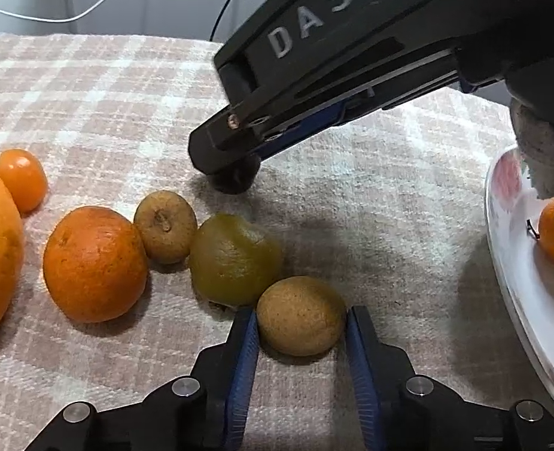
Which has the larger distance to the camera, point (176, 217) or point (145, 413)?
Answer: point (176, 217)
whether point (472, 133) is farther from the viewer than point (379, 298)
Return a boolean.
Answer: true
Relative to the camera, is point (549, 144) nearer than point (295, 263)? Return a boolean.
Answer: true
